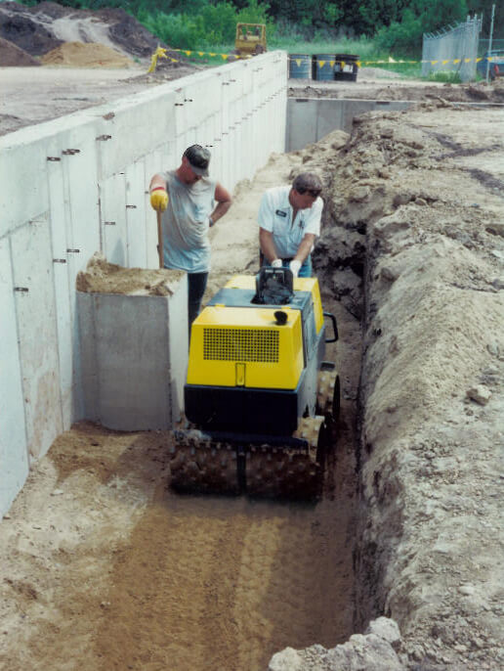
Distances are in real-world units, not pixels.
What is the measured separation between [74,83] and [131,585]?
20.2 metres

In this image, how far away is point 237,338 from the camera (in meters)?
5.67

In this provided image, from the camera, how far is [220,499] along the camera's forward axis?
619 centimetres

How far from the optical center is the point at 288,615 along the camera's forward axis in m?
5.04

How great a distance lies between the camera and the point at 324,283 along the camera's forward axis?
10.7 m

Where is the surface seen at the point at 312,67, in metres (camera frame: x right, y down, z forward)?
(2.50, -11.10, 32.75)

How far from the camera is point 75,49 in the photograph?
1325 inches

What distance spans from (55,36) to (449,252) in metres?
34.2

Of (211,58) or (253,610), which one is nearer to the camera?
(253,610)

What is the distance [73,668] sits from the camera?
4.59m

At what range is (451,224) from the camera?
8617mm

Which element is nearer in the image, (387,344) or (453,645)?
(453,645)

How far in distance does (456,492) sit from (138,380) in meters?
3.47

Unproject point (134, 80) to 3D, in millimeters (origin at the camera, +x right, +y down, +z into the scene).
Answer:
(-3557, -7690, 23812)

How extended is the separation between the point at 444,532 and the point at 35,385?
351cm

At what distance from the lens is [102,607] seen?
5078 mm

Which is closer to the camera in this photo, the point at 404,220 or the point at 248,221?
the point at 404,220

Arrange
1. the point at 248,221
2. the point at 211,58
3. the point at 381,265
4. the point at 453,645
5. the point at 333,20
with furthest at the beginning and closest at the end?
the point at 333,20
the point at 211,58
the point at 248,221
the point at 381,265
the point at 453,645

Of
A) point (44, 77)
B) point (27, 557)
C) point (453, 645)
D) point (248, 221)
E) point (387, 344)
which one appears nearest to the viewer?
point (453, 645)

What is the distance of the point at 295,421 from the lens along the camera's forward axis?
5707 mm

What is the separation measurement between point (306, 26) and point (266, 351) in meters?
52.3

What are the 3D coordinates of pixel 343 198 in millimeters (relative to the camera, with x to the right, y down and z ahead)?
(1296, -1947, 11180)

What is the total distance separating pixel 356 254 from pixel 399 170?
6.81ft
